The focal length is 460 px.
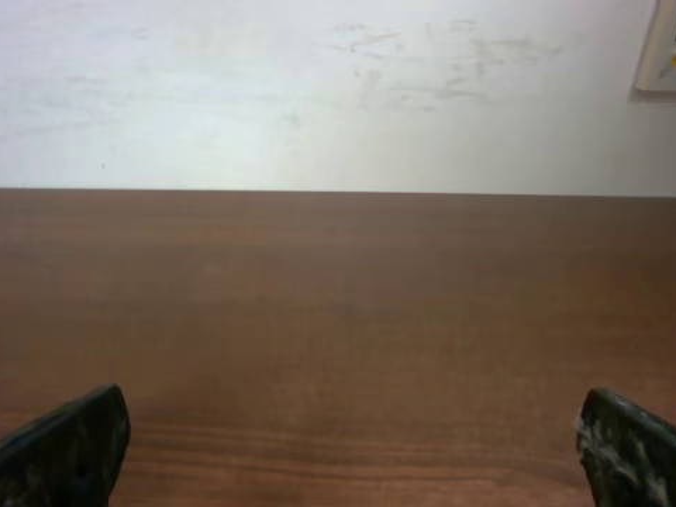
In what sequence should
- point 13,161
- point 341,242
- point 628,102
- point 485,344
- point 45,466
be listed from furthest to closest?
point 13,161 > point 628,102 > point 341,242 > point 485,344 > point 45,466

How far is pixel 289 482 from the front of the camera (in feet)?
0.867

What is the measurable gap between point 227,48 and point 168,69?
79 millimetres

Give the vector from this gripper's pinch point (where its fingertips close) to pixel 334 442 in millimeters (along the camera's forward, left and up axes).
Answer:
(191, 5, -84)

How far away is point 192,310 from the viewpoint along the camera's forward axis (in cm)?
40.4

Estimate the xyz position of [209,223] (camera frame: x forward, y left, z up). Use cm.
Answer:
(55.1, 15.3, 3.6)

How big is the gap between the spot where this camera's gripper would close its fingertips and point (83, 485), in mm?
51

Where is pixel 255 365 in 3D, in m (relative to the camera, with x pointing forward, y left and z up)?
(0.346, 0.062, -0.084)

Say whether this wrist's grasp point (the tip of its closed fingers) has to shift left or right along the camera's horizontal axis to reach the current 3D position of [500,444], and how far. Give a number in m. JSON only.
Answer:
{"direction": "right", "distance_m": 0.099}

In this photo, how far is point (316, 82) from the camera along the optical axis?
1.838 ft

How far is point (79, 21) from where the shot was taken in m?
0.537

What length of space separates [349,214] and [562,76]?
306mm

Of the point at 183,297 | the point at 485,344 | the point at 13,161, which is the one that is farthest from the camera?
the point at 13,161

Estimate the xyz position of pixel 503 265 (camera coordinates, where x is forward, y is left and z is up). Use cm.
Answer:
(46.3, -17.0, -1.2)

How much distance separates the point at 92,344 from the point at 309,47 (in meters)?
0.395

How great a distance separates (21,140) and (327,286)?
1.595 ft

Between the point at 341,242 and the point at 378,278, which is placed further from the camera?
the point at 341,242

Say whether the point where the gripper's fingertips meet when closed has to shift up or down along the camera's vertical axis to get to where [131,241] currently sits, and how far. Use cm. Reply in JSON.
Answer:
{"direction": "up", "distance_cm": 4.8}

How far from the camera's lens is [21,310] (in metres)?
0.408

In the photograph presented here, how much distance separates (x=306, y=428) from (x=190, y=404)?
8.2 cm

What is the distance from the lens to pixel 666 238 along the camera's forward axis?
506mm

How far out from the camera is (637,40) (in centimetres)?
51.4

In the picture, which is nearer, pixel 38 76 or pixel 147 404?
pixel 147 404

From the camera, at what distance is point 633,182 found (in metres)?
0.599

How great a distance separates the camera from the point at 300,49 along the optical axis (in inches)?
21.37

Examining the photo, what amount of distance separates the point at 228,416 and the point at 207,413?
0.048ft

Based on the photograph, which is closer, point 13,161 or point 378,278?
point 378,278
